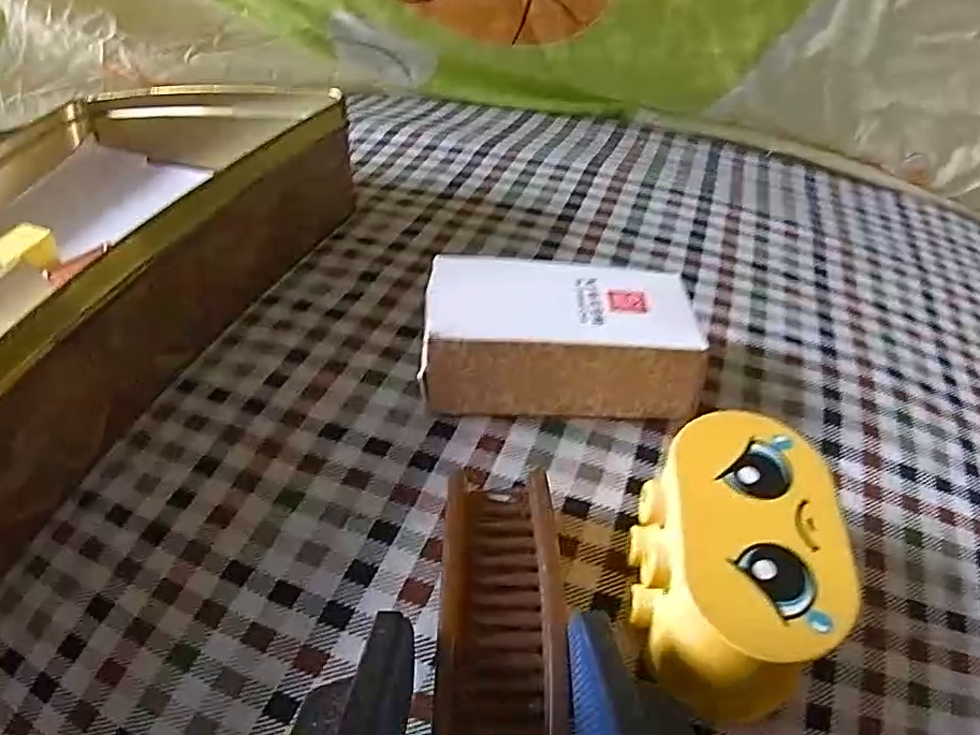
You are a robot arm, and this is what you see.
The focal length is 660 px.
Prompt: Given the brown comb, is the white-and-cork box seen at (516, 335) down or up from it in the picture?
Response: Up.

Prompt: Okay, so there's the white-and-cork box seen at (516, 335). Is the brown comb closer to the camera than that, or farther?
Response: Closer.

